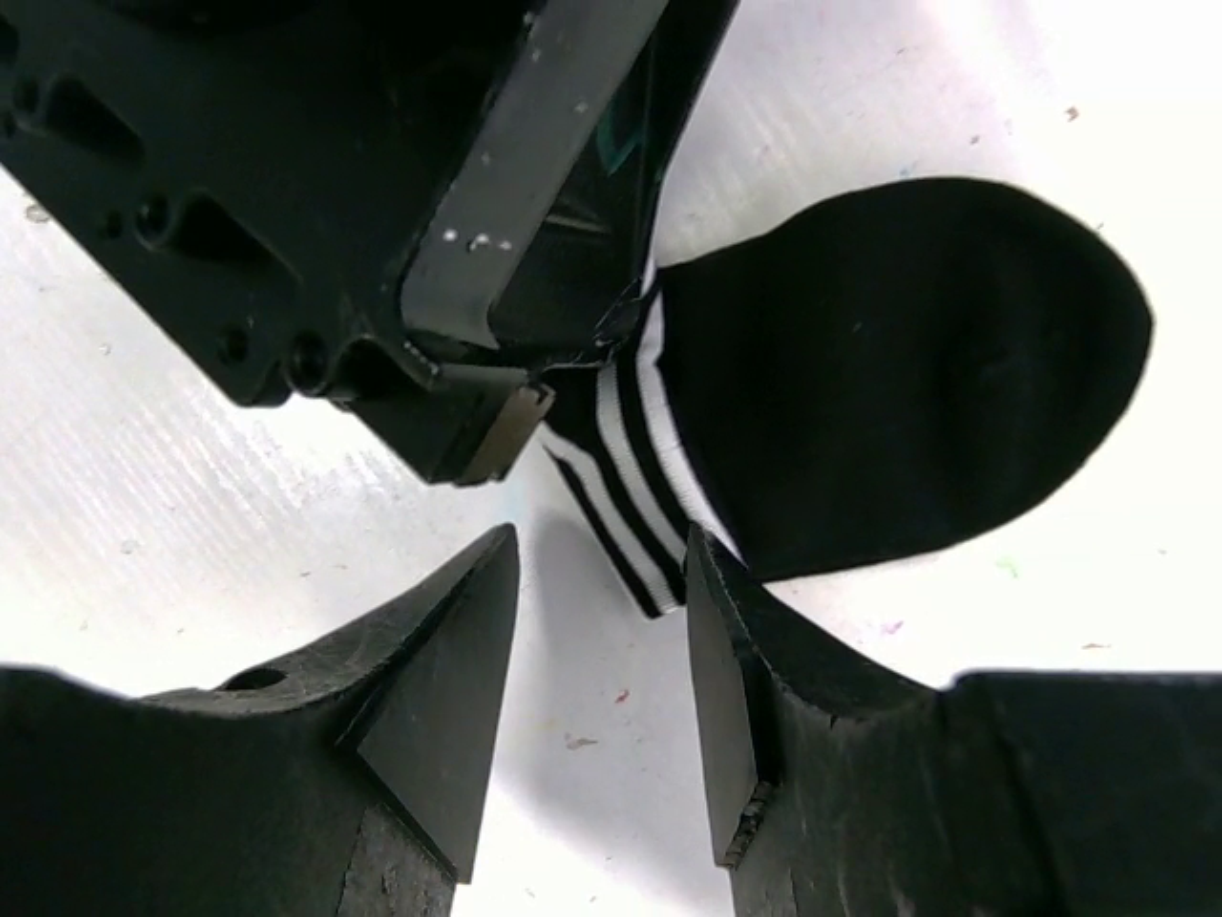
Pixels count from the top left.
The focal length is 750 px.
> How long is the fabric seen at (860,386)? (Unit: centimeters)
Approx. 13.0 cm
> Guess how far the fabric seen at (860,386) is from the lens. (Unit: centimeters)
Approx. 16.6 cm
> 4 cm wide hole, the fabric seen at (860,386) pass or not
Reply YES or NO.
NO
